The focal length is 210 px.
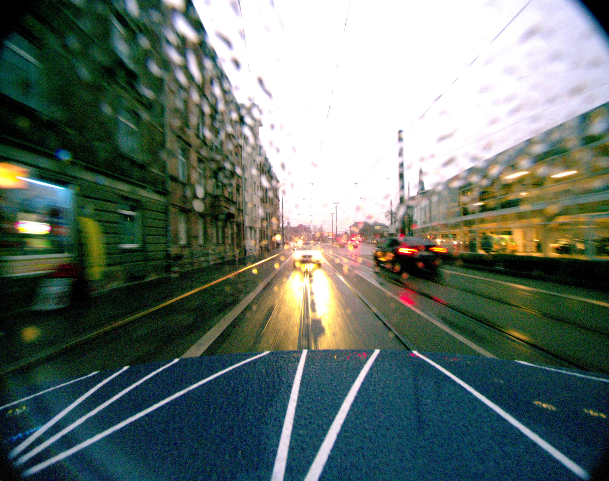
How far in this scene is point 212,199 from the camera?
15161 mm

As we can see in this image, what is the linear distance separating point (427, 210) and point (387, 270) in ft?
84.0

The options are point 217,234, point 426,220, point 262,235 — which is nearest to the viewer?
point 217,234

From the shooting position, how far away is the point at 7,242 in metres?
5.08

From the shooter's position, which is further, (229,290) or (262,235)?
(262,235)

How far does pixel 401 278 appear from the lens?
28.5 ft

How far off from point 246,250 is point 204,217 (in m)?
8.98

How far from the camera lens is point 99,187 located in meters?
6.99

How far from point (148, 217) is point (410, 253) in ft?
35.6

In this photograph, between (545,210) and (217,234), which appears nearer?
(545,210)

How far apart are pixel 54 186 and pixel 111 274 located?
9.89 feet

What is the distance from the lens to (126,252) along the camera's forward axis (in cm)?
830

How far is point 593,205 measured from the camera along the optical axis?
9.71 meters

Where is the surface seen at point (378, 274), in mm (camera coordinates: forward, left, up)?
(10148, -3466, -1484)

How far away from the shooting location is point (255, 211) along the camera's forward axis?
86.1 ft

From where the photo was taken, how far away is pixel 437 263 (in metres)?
7.64

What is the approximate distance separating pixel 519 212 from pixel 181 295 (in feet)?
61.3

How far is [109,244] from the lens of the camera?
7.32 meters

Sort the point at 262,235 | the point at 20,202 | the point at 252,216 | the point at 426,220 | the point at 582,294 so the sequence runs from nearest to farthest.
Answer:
the point at 582,294 < the point at 20,202 < the point at 252,216 < the point at 426,220 < the point at 262,235

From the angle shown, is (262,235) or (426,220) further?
(262,235)

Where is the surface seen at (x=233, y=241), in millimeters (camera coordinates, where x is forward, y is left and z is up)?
(19875, 6743, 102)

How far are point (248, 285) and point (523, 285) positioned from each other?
998cm

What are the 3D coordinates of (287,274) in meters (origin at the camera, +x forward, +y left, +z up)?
(11.02, 0.92, -1.61)
